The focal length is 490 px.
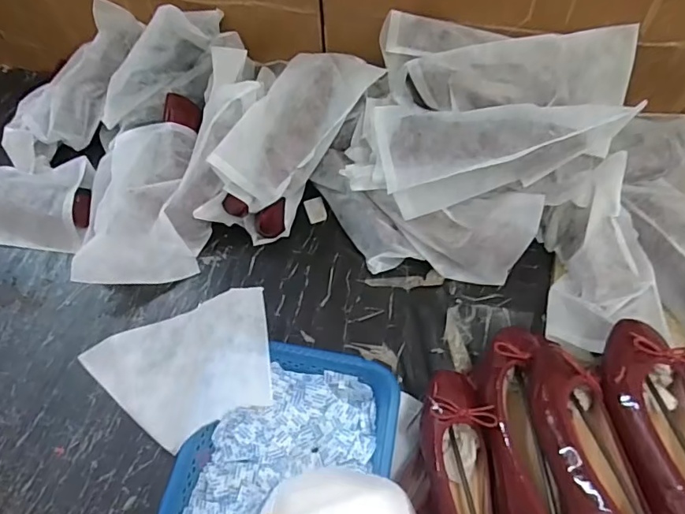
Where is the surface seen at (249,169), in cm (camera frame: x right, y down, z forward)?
(-13.6, -12.7, 71.2)

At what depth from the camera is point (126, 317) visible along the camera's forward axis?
75.1cm

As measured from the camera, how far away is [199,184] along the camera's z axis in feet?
2.44

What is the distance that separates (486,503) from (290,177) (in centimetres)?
48.9

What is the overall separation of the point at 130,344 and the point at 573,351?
588mm

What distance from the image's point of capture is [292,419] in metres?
0.64

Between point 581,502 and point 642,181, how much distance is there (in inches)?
19.10

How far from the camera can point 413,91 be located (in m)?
0.71

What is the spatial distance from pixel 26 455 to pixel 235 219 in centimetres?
44.6

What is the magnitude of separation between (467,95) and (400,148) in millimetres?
111

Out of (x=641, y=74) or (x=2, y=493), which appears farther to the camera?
(x=641, y=74)

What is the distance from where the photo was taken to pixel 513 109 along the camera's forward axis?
24.73 inches

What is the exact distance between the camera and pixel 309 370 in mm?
634

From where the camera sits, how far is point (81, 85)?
33.64 inches

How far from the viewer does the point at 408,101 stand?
2.421 feet

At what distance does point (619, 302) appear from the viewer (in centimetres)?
63.0

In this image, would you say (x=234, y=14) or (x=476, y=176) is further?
(x=234, y=14)

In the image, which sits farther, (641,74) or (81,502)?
(641,74)

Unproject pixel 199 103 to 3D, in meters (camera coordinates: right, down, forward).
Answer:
(-0.251, -0.268, 0.845)

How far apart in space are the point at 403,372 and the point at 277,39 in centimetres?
59.9

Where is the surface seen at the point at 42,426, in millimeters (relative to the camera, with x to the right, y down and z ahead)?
(-425, 240, 667)
